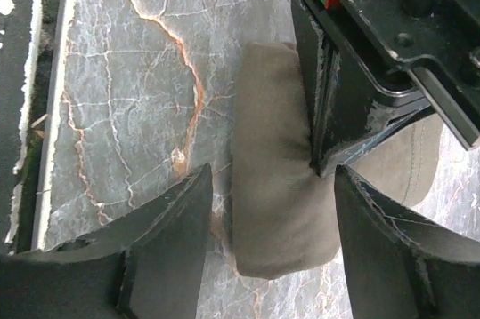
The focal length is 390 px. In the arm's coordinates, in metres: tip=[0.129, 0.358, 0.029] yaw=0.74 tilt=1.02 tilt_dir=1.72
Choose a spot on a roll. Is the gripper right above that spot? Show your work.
Roll: pixel (280, 181)
Going straight down, the gripper lands at: (256, 168)
Error right in the picture ≈ 0.009 m
Error up in the picture ≈ -0.005 m
Picture right, in the arm's axes = (cos(yaw), sin(yaw)) = (cos(0.74), sin(0.74)) = (0.738, 0.674)
Picture up, in the arm's axes = (-sin(yaw), cos(yaw)) = (-0.674, 0.738)
Move = error right × picture right + error up × picture up = 0.009 × (0.738, 0.674) + (-0.005) × (-0.674, 0.738) = (0.010, 0.002) m
New position = tip + move = (0.129, 0.358) + (0.010, 0.002) = (0.139, 0.360) m
Distance to move = √(0.010² + 0.002²) = 0.010 m
Lined up (within 0.02 m)? 0.010 < 0.02, so yes
